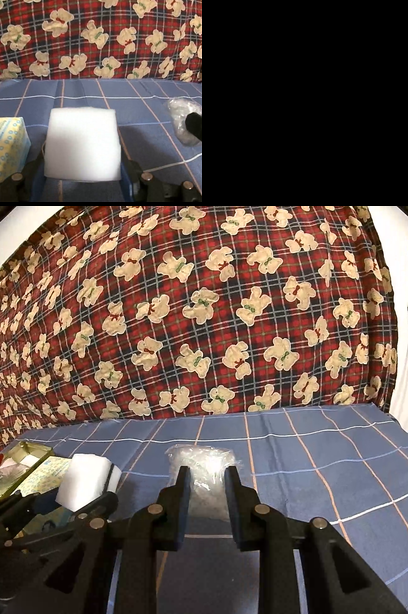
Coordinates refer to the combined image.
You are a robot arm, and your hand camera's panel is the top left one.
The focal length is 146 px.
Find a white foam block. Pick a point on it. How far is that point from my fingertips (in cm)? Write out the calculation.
Where the fingertips would meet: pixel (81, 149), depth ≈ 13.1 cm
White foam block: pixel (82, 143), depth ≈ 10.1 cm
Forward = object depth - fingertip depth = 10.1 - 13.1 = -3.0 cm
Right of the fingertips ≈ 0.1 cm
Down from the fingertips ≈ -1.3 cm
Total distance = √(forward² + right² + down²) = √((-3.0)² + 0.1² + (-1.3)²) = 3.3 cm
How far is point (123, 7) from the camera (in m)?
0.291
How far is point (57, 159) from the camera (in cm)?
9.6
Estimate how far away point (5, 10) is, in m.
0.244
